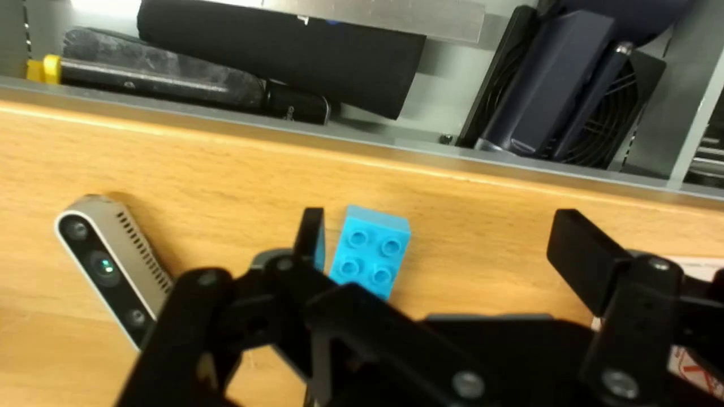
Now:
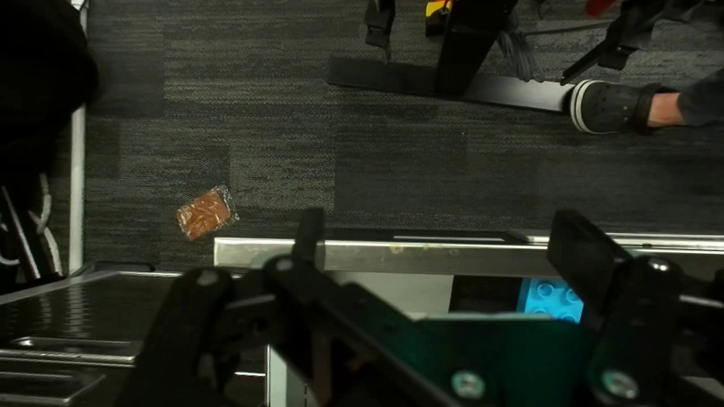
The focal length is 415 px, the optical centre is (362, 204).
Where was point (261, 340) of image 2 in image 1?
on the gripper
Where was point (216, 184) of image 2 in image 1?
out of view
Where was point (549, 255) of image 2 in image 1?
on the gripper
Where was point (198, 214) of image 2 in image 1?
out of view
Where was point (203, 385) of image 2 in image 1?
on the gripper
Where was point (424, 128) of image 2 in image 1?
out of view
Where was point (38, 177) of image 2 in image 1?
out of view
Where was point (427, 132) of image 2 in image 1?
out of view
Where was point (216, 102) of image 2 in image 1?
out of view
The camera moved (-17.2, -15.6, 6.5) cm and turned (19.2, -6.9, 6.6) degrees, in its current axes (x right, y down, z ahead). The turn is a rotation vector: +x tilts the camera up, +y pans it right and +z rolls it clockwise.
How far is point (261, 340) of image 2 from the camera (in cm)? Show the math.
Same point in image 1: it moves with the camera, so can't triangulate
Estimated depth ≈ 11.4 cm
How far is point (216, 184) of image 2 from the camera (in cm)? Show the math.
Same point in image 1: out of view, so can't triangulate
Estimated depth ≈ 124.4 cm
